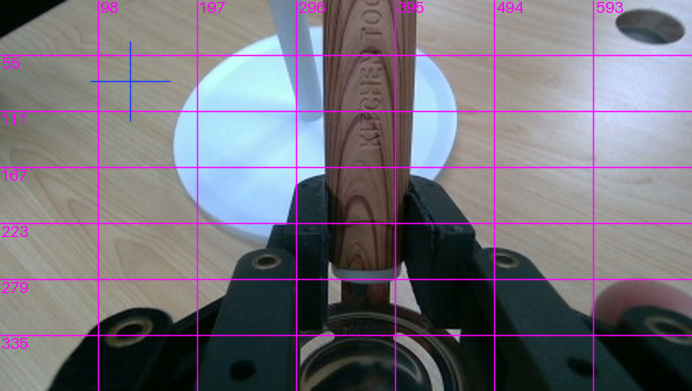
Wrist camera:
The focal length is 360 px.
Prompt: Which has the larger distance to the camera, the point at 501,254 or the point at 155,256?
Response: the point at 155,256

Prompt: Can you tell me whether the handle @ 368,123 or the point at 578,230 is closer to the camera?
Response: the handle @ 368,123

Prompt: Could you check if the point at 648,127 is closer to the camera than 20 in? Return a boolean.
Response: true

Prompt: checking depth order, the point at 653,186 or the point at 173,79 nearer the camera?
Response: the point at 653,186

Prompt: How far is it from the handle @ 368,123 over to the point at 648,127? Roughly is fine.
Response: ~10 in

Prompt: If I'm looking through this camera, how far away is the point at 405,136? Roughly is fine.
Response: ~4 in

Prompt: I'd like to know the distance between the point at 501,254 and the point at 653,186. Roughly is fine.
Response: ~9 in

